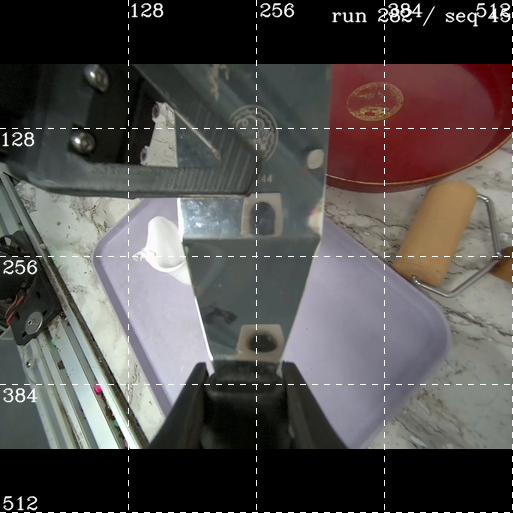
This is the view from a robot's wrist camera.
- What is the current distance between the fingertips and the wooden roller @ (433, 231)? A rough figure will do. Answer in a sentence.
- The separation between the fingertips and the wooden roller @ (433, 231) measures 22 cm.
